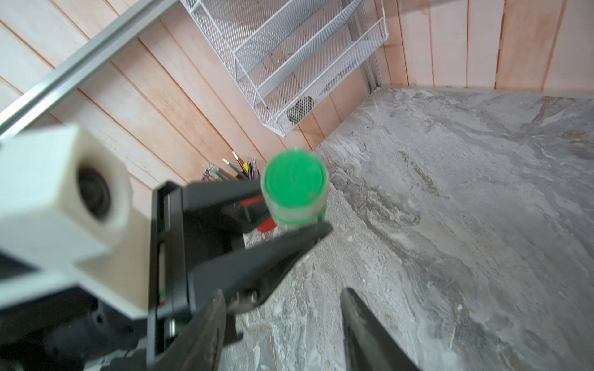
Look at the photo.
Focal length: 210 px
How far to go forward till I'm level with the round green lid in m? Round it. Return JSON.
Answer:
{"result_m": 0.03}
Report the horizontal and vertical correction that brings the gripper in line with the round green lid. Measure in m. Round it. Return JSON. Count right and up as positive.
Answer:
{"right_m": 0.00, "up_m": 0.04}
